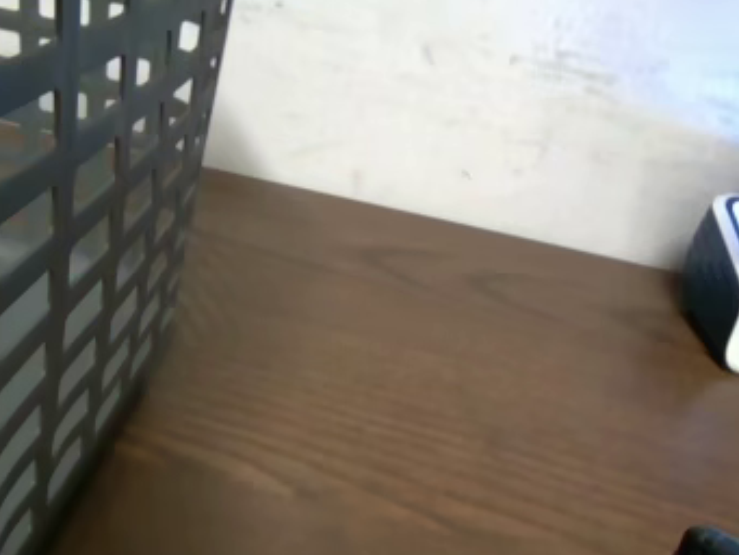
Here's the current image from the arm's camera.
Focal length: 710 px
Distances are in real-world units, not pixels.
As the crow flies, pixel (89, 475) to pixel (228, 525) is 6.8 cm.
Between pixel (248, 293) and pixel (228, 525), the more distant from the lens is pixel (248, 293).
The range from the camera to pixel (590, 139) is 58.2 cm.
